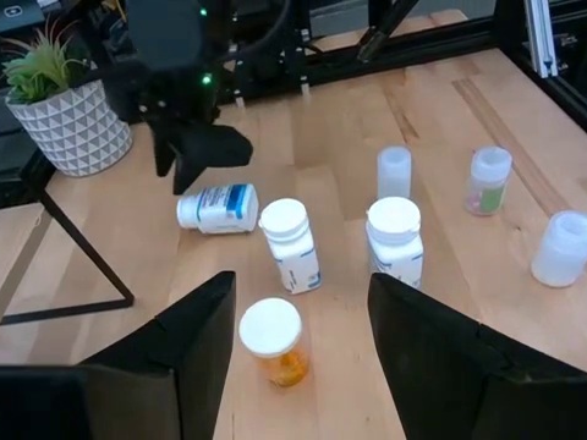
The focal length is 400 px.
Pick the nearer of the orange bottle located at (274, 340) and the spot at (443, 65).
=> The orange bottle located at (274, 340)
Pick the nearer of the spot at (369, 139) and the spot at (577, 221).
=> The spot at (577, 221)
Pick the nearer of the spot at (440, 363) and the spot at (132, 282).
=> The spot at (440, 363)
Pick the nearer of the spot at (7, 223) and the spot at (162, 153).
=> The spot at (7, 223)
Estimate the real-world distance between the orange bottle located at (274, 340) and the spot at (577, 221). Report lengths in m.
=> Roughly 0.242 m
